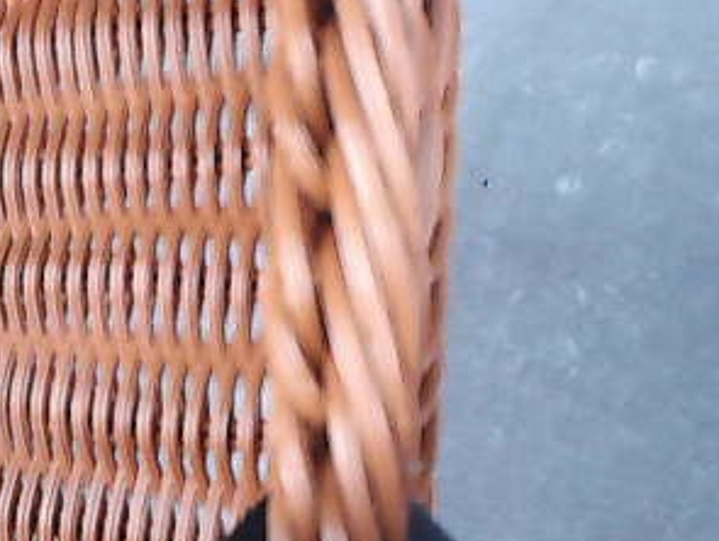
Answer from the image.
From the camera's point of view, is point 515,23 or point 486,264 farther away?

point 515,23

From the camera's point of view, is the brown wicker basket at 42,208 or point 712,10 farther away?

point 712,10

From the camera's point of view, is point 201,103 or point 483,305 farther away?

point 483,305

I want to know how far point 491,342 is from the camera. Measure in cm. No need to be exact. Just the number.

49

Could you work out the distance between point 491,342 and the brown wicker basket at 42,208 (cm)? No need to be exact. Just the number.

30

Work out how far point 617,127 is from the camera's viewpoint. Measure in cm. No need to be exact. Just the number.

55

